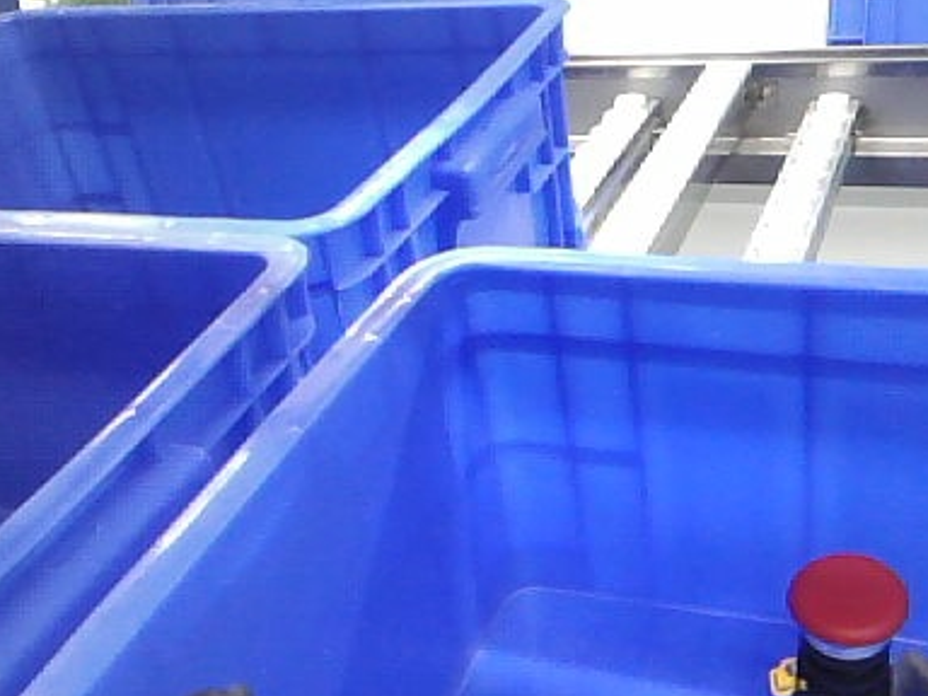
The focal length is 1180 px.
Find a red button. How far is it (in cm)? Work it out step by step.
Pixel: (849, 598)
Edges: (789, 600), (907, 600)
Apparent size = 907 - 789 = 118 px
Physical size ~ 3.6 cm
Depth = focal length * physical size / apparent size = 1180 * 3.6 / 118 = 36.0 cm
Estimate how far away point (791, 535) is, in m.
0.440
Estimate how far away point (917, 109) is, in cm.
92.4
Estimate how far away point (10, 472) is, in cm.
57.4
